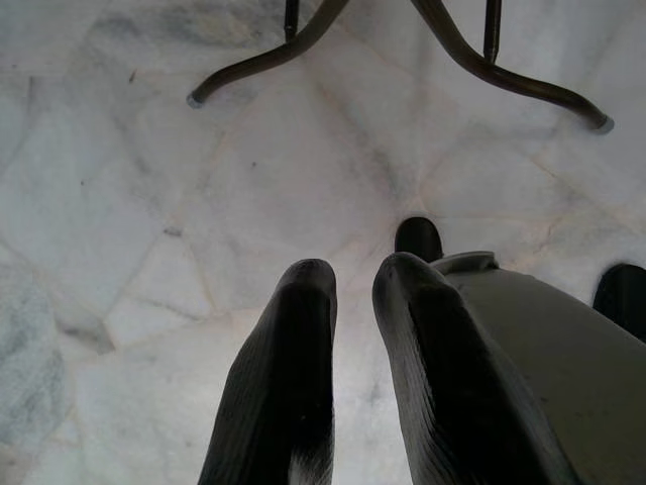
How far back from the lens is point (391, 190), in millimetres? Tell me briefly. From the viewpoint of this photo, point (391, 190) is 649 millimetres away.
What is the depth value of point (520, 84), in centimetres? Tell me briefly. Point (520, 84) is at a depth of 56.7 centimetres.
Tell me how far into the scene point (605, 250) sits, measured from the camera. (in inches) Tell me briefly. The estimated depth of point (605, 250) from the camera is 24.2 inches.
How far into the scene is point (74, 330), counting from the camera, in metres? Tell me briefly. Point (74, 330) has a depth from the camera of 0.722 metres.
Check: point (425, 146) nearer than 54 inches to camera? yes
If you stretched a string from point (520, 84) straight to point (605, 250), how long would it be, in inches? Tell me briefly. Measured point to point, point (520, 84) and point (605, 250) are 11.1 inches apart.
